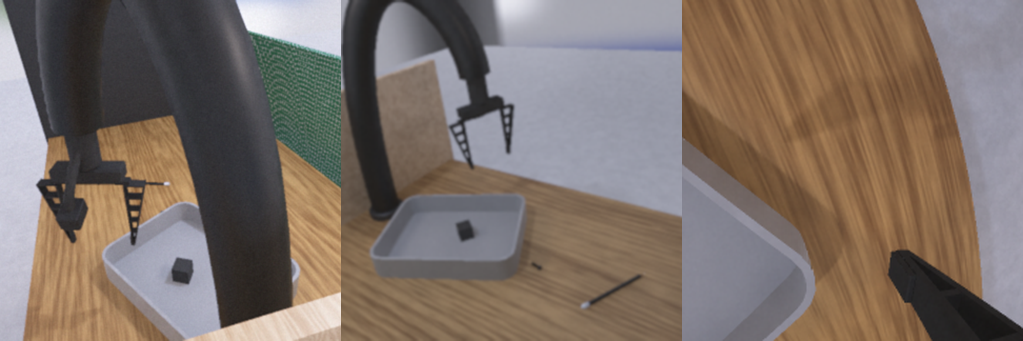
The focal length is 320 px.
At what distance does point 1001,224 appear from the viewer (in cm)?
109.6

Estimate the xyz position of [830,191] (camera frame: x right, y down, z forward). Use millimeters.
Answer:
(-17, 16, 243)

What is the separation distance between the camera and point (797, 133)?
22.7cm

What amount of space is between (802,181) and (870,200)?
0.056 metres

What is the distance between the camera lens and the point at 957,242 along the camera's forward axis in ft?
0.946

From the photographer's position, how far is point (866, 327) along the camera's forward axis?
0.932ft

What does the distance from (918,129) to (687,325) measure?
0.258 m

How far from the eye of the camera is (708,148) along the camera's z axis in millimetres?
212

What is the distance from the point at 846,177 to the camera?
245 millimetres

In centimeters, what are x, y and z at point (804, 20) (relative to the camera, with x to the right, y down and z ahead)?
(-2.9, -10.7, 21.2)

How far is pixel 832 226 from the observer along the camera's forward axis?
0.822 feet

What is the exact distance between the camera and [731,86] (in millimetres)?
207

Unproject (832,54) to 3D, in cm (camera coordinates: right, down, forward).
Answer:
(-1.1, -8.3, 22.2)

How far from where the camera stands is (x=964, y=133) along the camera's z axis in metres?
0.970
